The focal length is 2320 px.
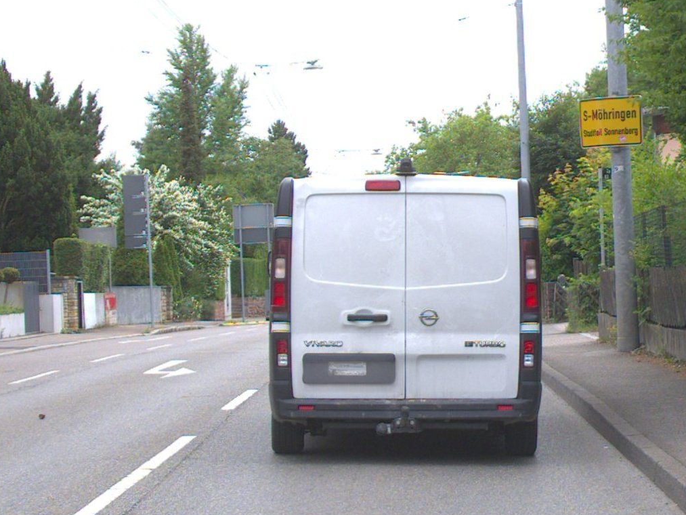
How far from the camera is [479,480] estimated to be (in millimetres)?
14651

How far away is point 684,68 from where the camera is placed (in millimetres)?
19558

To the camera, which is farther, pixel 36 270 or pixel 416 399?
pixel 36 270

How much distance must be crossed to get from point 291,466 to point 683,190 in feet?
51.2

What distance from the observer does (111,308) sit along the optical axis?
206ft

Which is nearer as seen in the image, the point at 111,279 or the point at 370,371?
the point at 370,371

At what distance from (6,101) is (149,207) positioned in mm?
14736

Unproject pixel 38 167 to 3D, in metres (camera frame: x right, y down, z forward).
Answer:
(-8.41, -2.46, 64.42)

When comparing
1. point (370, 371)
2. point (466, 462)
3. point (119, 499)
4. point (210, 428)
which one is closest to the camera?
point (119, 499)

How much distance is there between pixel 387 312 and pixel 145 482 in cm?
187

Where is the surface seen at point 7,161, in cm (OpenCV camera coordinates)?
(-925, -263, 6434)

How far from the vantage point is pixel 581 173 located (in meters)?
61.8

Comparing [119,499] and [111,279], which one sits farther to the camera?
[111,279]

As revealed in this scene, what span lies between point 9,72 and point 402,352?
5155 centimetres

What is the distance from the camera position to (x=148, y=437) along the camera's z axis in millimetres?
18105

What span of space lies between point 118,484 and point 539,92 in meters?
47.8

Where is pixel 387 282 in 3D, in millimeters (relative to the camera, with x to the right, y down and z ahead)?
(280, 157, 14876)

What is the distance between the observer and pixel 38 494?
14.1m

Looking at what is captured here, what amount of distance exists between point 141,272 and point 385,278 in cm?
6400

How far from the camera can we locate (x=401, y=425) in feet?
48.5

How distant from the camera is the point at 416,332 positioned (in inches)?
586

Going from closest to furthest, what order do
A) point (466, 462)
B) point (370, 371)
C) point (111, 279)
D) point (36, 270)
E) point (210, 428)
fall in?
point (370, 371) → point (466, 462) → point (210, 428) → point (36, 270) → point (111, 279)

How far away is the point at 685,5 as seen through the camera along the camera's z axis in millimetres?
20107
